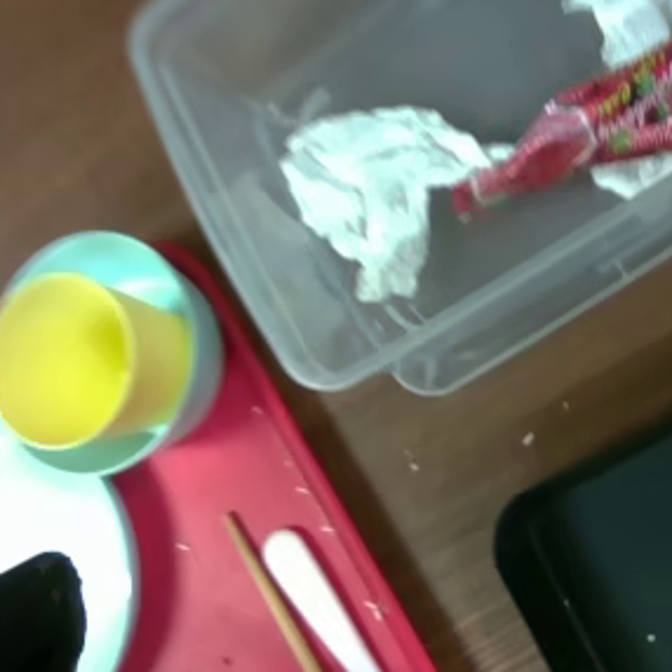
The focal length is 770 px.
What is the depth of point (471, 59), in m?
0.382
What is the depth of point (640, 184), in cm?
33.5
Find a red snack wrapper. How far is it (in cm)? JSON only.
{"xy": [670, 102], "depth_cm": 32.2}
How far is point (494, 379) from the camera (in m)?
0.361
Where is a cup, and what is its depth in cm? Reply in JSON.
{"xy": [85, 353], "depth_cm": 36.0}
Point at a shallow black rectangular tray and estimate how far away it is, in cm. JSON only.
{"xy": [666, 548], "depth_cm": 33.1}
